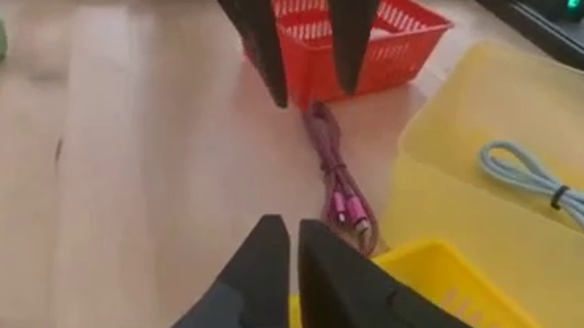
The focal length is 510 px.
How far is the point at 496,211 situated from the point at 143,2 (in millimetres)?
408

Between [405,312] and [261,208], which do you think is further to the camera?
[261,208]

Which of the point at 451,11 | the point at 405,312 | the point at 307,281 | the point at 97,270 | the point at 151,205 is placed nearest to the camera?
the point at 405,312

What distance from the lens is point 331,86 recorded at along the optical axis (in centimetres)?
40.3

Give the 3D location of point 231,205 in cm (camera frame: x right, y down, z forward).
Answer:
(-3.6, 2.4, 30.7)

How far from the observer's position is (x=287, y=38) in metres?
0.373

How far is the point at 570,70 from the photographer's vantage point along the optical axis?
37.6cm

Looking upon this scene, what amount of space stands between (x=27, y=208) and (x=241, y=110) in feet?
0.555

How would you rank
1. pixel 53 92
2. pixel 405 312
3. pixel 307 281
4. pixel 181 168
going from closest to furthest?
pixel 405 312 < pixel 307 281 < pixel 181 168 < pixel 53 92

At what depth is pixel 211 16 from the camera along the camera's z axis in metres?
0.514

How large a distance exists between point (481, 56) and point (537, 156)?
8.9cm

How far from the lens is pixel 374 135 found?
39.4 cm

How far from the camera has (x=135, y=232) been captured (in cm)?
27.7

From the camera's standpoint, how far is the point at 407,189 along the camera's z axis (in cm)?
27.1

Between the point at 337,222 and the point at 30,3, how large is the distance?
0.370 m

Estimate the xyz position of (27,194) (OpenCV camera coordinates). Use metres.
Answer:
(-0.150, 0.017, 0.284)

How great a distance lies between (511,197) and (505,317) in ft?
0.539

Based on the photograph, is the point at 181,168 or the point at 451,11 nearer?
the point at 181,168

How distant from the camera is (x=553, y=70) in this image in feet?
1.249

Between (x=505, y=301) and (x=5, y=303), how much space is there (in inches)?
8.55

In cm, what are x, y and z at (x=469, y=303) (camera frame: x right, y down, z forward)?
(7.4, 5.9, 22.3)

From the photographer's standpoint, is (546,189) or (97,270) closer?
(97,270)

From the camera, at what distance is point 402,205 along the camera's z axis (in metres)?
0.279
